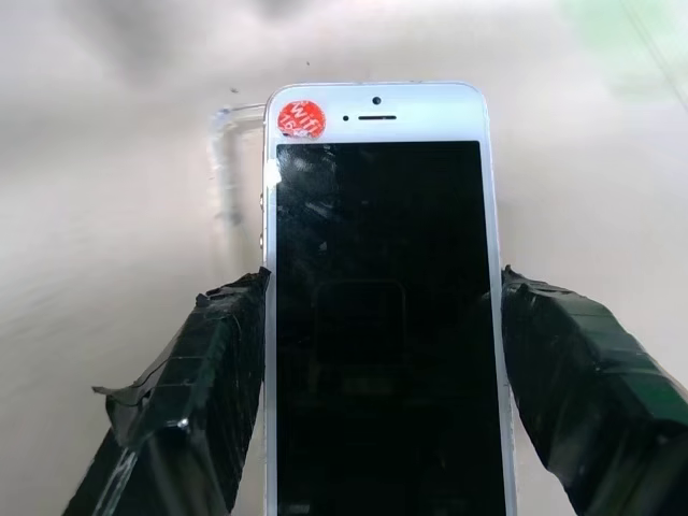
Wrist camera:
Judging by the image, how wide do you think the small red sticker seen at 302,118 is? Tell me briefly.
0.5 inches wide.

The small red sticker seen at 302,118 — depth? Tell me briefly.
4.2 inches or so.

